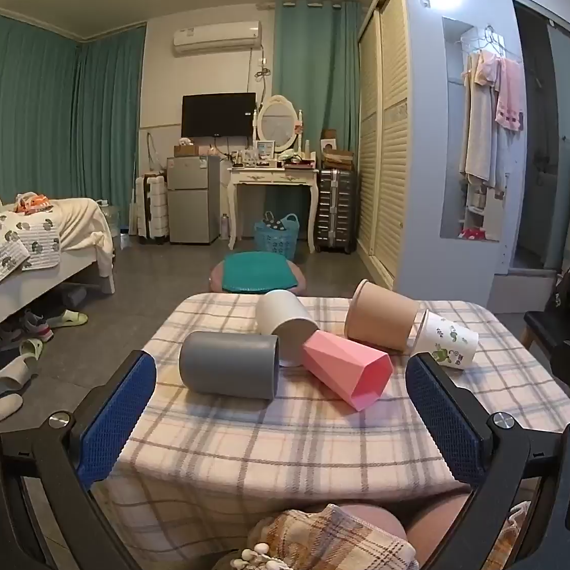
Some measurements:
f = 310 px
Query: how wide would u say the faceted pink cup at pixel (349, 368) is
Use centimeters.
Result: 5.8 centimeters
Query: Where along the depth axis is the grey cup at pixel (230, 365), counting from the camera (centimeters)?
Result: 30.6 centimeters
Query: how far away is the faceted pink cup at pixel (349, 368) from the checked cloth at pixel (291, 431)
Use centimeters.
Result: 8.8 centimeters
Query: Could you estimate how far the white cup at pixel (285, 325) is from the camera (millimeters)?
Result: 370 millimeters
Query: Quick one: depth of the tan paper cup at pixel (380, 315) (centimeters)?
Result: 40.0 centimeters
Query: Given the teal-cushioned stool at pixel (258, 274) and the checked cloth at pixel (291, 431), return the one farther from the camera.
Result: the teal-cushioned stool
